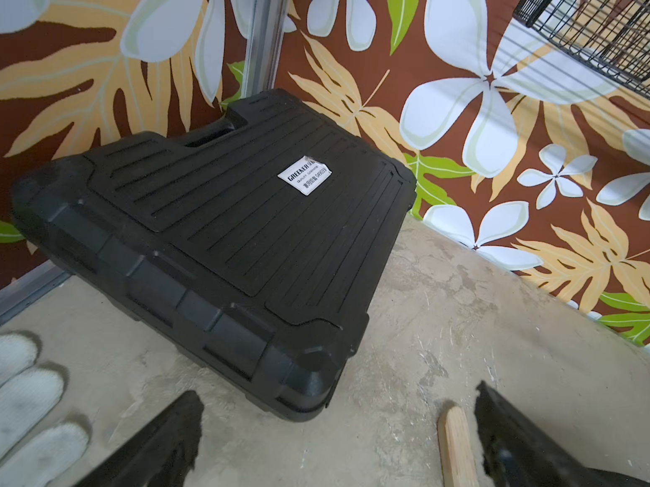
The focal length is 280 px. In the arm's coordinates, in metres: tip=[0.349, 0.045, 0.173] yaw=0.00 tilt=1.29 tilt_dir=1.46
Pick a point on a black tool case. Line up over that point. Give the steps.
Black tool case: pixel (212, 242)
Going straight down, the gripper lands at: (257, 483)
Error right in the picture ≈ -0.076 m
Error up in the picture ≈ 0.125 m
Picture right, in the arm's axes = (cos(yaw), sin(yaw)) = (cos(0.00), sin(0.00)) = (1.000, 0.000)
Picture up, in the arm's axes = (-sin(yaw), cos(yaw)) = (0.000, 1.000)
Move = error right · picture right + error up · picture up = -0.076 · (1.000, 0.000) + 0.125 · (0.000, 1.000) = (-0.076, 0.125) m
Target = tip + move = (0.349, 0.045) + (-0.076, 0.125) = (0.273, 0.170) m
Distance to move = √((-0.076)² + 0.125²) = 0.146 m
Lined up before the move (within 0.02 m)? 0.146 ≥ 0.02, so no
